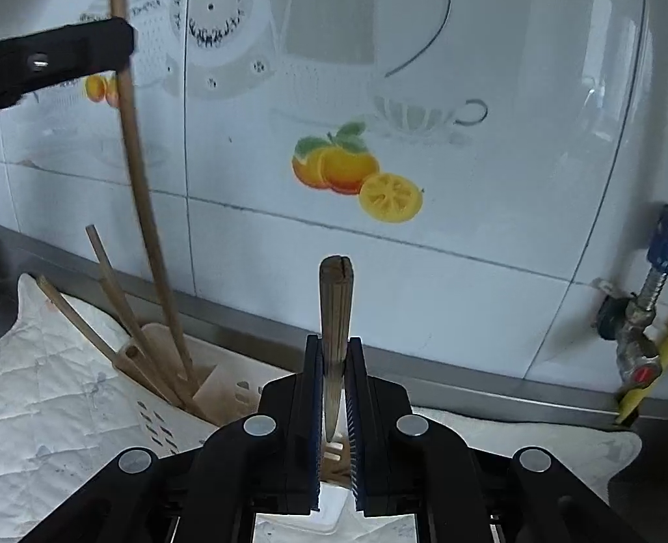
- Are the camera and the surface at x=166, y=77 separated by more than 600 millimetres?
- no
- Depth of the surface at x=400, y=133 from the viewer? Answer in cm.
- 26.1 centimetres
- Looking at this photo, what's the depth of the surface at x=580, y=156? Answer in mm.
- 231 millimetres
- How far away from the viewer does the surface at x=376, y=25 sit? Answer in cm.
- 22.7 centimetres
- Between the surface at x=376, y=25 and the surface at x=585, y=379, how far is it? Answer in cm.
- 35.2 centimetres
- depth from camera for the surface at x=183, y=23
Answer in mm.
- 254 millimetres
